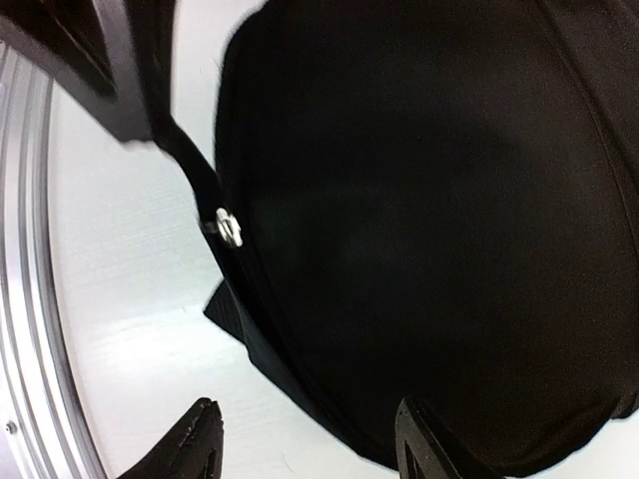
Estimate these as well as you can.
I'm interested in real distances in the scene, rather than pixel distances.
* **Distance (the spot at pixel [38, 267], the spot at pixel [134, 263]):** 88 mm
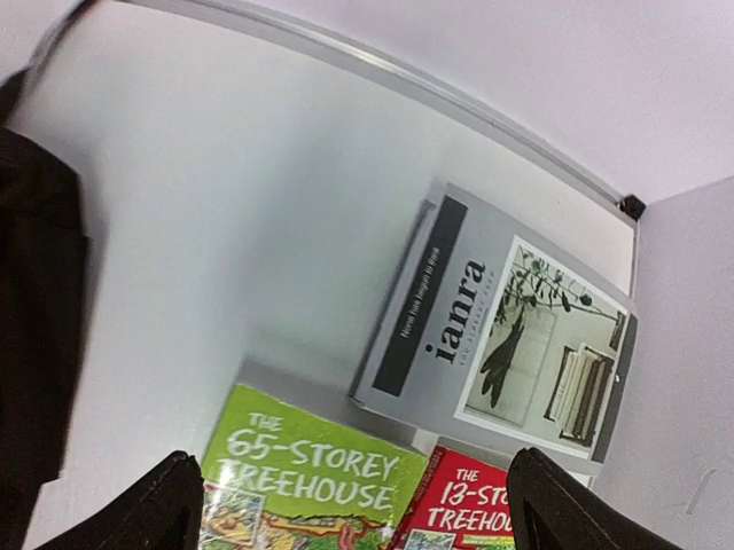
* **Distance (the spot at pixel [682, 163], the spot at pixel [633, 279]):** 139 mm
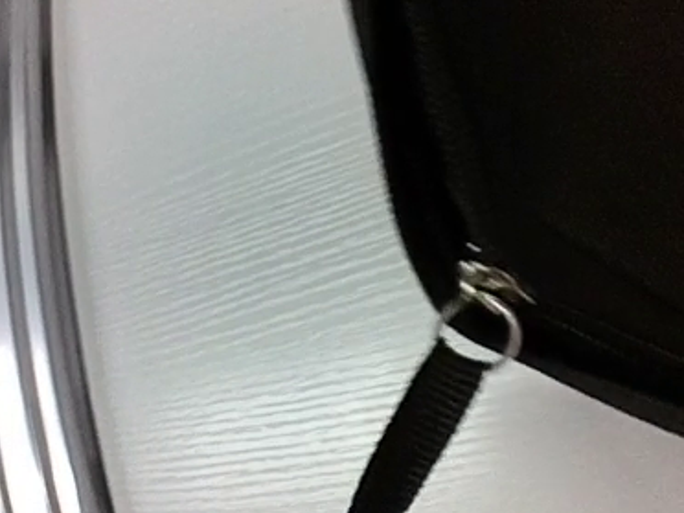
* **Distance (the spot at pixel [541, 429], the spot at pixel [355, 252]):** 77 mm
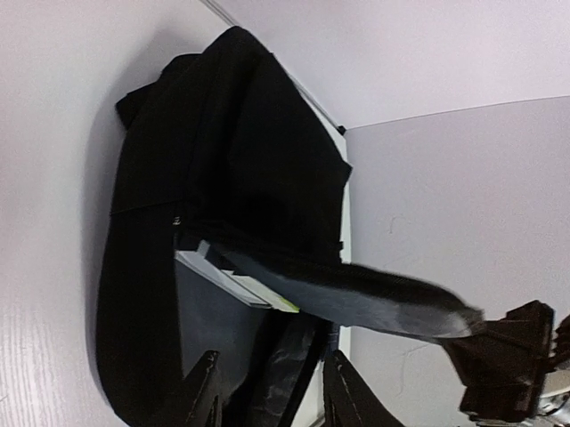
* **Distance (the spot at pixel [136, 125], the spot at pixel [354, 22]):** 441 mm
